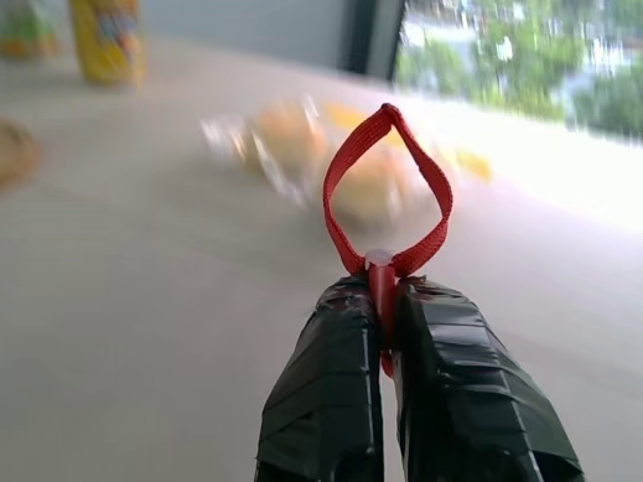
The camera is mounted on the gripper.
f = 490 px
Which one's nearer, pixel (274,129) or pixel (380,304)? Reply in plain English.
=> Pixel (380,304) is the nearer one.
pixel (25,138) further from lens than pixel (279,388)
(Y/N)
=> Y
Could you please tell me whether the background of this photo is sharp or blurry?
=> Blurry
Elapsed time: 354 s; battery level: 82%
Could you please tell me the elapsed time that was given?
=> 354 s
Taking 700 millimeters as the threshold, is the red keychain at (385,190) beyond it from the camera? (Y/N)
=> N
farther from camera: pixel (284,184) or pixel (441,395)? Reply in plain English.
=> Pixel (284,184).
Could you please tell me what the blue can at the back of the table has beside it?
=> The can is yellow, not blue.
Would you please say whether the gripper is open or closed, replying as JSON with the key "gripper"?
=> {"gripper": "closed"}
